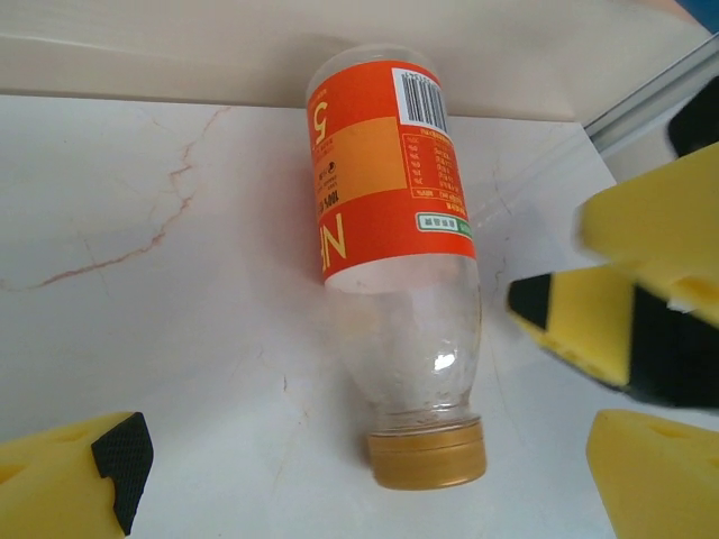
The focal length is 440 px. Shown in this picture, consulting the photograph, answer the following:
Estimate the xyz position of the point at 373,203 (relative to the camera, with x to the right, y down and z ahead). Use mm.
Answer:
(5, -22, 151)

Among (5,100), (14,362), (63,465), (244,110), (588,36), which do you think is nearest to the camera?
(63,465)

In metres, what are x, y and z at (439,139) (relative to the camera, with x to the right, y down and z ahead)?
(0.030, -0.048, 0.164)

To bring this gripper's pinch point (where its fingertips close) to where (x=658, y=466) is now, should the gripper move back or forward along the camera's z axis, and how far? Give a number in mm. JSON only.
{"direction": "back", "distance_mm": 21}

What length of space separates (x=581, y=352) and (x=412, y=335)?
9.6cm

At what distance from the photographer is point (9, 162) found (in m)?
0.135

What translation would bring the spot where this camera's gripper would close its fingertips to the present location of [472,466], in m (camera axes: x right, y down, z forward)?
(0.034, 0.029, 0.047)

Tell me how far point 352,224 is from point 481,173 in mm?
181

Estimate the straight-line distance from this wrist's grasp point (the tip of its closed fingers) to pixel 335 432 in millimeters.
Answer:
72

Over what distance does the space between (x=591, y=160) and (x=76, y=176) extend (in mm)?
458

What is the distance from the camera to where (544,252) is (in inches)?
12.19

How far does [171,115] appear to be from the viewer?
176mm

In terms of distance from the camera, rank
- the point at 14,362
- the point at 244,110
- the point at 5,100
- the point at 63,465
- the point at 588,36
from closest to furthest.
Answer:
the point at 63,465 → the point at 14,362 → the point at 5,100 → the point at 244,110 → the point at 588,36

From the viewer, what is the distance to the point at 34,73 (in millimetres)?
147

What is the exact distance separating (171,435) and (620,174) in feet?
1.882

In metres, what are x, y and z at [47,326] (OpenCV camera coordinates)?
(-0.088, 0.016, 0.123)

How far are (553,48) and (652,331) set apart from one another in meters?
0.203

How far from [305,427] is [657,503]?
0.108 meters

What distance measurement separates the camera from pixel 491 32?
0.804ft

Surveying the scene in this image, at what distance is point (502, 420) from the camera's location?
0.703 ft

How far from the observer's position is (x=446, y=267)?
15.0 cm

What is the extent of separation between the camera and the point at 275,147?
20.2 centimetres

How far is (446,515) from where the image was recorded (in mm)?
173

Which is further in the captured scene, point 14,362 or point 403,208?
point 403,208

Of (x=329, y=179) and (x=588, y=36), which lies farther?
(x=588, y=36)

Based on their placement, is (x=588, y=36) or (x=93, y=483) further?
(x=588, y=36)

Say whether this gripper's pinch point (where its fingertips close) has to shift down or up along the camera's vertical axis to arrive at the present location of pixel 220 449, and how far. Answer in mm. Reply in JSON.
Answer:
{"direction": "down", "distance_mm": 21}
